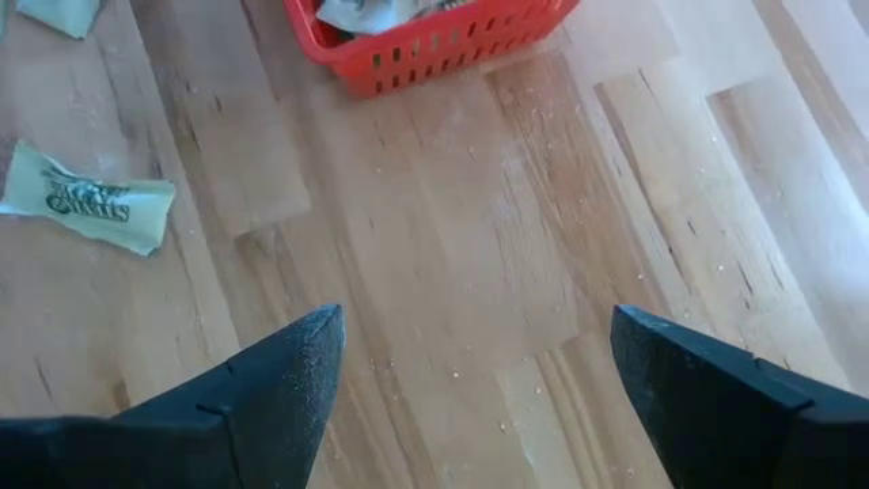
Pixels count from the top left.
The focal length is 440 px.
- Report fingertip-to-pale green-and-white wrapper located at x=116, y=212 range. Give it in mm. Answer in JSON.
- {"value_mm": 151}
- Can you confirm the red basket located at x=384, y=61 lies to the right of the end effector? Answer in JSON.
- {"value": false}
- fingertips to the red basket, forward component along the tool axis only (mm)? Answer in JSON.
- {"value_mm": 70}
